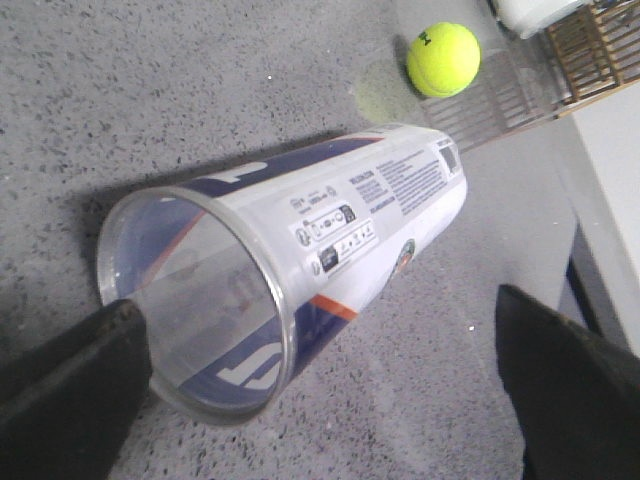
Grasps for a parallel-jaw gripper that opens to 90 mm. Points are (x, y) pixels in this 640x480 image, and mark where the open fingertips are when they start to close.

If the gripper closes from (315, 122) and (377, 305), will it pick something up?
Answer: Yes

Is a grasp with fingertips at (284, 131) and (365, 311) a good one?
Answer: Yes

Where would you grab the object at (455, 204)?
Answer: [[283, 128], [375, 304]]

